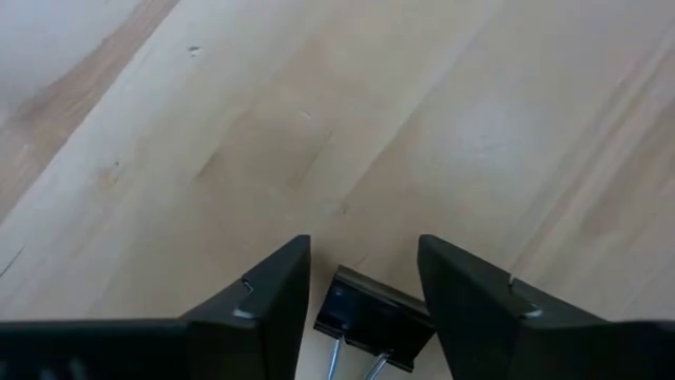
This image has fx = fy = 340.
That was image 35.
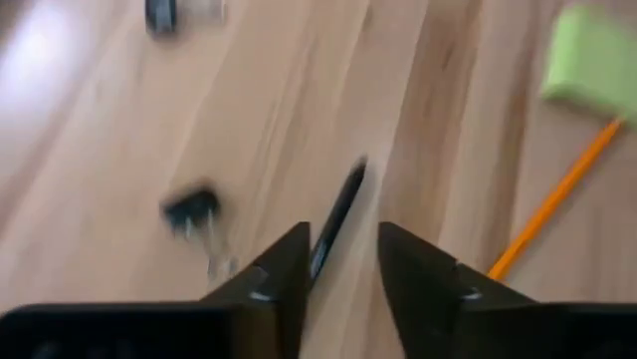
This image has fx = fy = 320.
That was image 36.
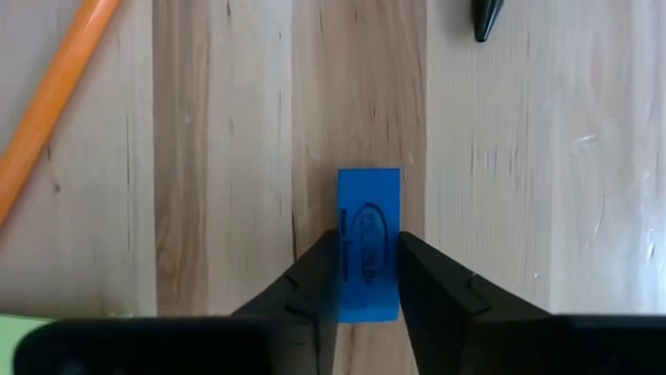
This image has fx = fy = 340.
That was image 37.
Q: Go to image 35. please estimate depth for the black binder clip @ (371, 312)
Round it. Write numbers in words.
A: Eleven centimetres
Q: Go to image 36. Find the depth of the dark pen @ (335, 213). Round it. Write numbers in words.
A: Twenty centimetres
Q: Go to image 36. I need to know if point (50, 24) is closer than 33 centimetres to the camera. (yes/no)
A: Yes
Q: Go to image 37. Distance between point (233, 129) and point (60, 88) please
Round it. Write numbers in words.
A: Five centimetres
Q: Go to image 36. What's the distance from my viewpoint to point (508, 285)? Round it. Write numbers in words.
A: Twenty centimetres
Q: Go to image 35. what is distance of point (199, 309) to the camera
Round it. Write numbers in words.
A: Six centimetres
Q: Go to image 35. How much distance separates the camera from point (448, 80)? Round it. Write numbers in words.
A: Eleven centimetres
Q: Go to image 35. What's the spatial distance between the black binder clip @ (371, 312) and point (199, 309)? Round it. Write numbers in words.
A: Six centimetres
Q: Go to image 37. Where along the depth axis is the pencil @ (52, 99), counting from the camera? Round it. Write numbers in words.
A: Nine centimetres
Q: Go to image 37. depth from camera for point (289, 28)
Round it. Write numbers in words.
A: Ten centimetres
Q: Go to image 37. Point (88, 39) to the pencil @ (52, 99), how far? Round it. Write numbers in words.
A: Two centimetres
